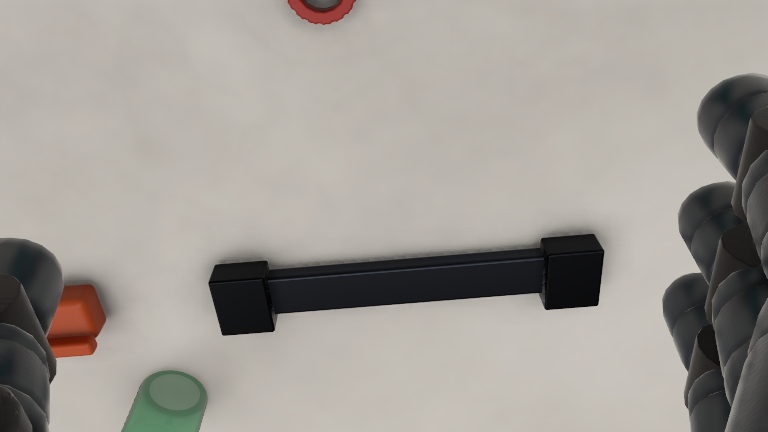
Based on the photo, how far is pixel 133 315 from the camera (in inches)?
19.28

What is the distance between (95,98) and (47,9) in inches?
2.25

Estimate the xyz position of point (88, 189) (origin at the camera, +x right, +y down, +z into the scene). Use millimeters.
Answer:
(-202, -18, 435)

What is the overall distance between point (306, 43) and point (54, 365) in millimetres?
299

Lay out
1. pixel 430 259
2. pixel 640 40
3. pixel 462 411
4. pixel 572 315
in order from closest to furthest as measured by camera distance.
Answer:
1. pixel 640 40
2. pixel 430 259
3. pixel 572 315
4. pixel 462 411

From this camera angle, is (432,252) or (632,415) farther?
(632,415)

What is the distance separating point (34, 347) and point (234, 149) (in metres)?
0.323

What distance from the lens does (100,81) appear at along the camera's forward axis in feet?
1.303

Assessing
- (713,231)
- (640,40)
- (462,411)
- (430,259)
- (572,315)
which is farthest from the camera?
(462,411)

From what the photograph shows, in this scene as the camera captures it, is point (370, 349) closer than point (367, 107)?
No

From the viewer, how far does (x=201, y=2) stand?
37.5 cm

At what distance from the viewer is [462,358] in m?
0.521

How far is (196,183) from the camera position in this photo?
1.426 feet

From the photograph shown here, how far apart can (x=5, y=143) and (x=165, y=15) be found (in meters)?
0.143

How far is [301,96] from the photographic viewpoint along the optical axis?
0.406 m

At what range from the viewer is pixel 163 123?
412 mm

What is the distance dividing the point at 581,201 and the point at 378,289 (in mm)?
159

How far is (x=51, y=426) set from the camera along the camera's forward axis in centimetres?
54.7

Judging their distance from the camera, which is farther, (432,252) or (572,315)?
(572,315)

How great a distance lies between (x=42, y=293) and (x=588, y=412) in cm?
52.2

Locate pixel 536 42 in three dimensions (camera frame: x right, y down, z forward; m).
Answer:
(0.094, -0.107, 0.392)

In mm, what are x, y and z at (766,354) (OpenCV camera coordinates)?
(37, 13, 61)

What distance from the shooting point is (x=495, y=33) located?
38.9 centimetres
